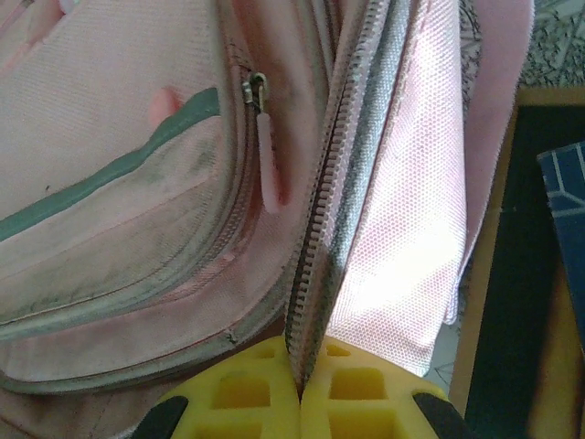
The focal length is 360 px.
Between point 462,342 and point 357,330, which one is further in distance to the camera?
point 462,342

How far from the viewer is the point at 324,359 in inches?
3.01

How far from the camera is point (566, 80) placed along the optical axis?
120 millimetres

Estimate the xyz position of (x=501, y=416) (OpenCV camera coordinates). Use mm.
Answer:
(62, 60, 107)

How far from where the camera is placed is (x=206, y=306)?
0.128 m

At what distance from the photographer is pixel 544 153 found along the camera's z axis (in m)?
0.106

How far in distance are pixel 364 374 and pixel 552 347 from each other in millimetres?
68

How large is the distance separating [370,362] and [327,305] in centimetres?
1.5

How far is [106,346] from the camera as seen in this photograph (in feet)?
0.489

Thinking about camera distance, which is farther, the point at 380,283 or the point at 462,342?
the point at 462,342

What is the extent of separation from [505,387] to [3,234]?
0.244m

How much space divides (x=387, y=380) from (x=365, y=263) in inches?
1.14

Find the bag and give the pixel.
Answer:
[119,165]

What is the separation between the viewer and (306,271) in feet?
0.246

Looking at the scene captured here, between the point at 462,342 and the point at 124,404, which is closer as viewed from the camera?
the point at 462,342

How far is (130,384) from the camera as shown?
144 mm

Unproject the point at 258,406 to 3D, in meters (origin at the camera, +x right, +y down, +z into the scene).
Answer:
(-0.008, 0.038, 0.072)

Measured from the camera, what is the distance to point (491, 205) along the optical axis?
4.52 inches
